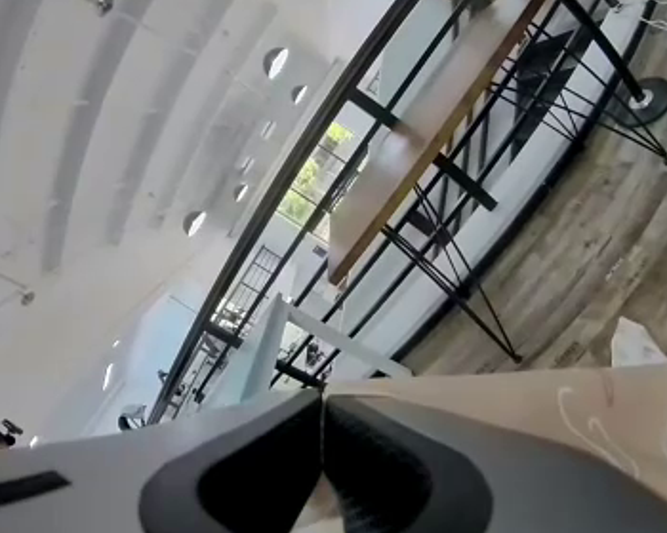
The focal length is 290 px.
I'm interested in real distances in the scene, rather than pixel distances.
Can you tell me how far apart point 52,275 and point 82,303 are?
622 millimetres

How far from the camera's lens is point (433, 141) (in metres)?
0.519

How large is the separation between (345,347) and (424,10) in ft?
8.749

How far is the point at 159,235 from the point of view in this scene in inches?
198.12

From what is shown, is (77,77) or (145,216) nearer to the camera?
(77,77)

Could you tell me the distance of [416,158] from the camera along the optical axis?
0.552m

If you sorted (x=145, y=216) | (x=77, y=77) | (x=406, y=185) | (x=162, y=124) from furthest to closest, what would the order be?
1. (x=145, y=216)
2. (x=162, y=124)
3. (x=77, y=77)
4. (x=406, y=185)

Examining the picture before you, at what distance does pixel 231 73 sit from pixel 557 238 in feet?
17.108

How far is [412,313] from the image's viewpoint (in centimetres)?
137.4

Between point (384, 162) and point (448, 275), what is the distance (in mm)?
706

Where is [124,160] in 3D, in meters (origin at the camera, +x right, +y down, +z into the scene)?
(-3.021, -1.504, 3.419)

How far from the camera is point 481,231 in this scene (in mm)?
1237

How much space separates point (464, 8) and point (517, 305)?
47.11 inches

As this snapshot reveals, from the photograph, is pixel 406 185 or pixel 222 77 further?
pixel 222 77

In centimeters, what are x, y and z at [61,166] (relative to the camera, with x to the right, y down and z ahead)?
(-319.8, -113.7, 246.7)

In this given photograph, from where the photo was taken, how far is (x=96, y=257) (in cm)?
378.1

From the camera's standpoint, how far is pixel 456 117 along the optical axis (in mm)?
497

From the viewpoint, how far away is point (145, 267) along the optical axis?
4490mm

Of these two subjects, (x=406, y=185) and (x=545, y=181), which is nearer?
(x=406, y=185)

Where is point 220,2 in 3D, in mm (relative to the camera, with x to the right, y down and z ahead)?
(-1529, -3602, 2859)

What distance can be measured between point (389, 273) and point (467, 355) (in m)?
0.576

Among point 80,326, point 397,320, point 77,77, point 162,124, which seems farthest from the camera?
point 162,124

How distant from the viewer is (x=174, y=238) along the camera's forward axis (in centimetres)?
531.3
